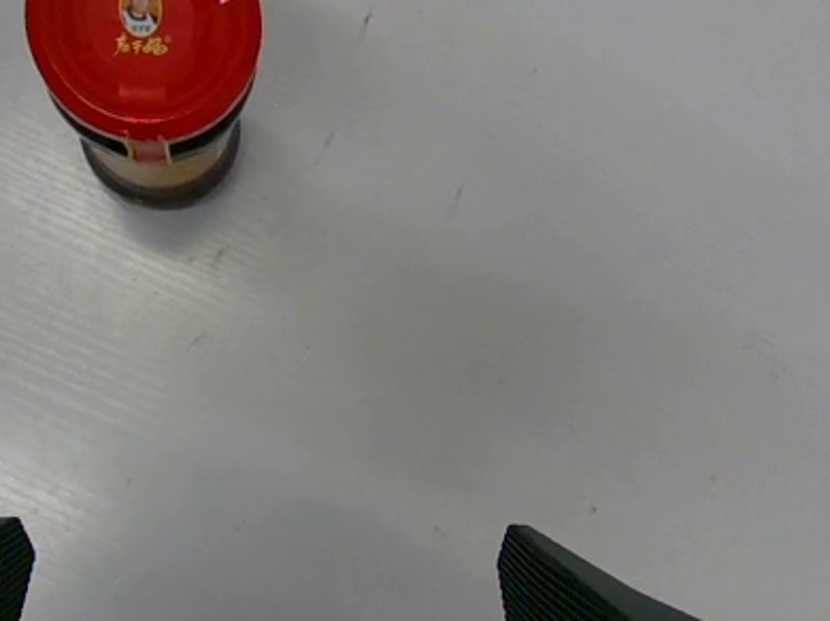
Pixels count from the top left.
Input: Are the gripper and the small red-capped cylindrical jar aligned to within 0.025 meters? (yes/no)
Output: No.
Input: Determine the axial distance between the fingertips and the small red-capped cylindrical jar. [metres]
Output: 0.157 meters.
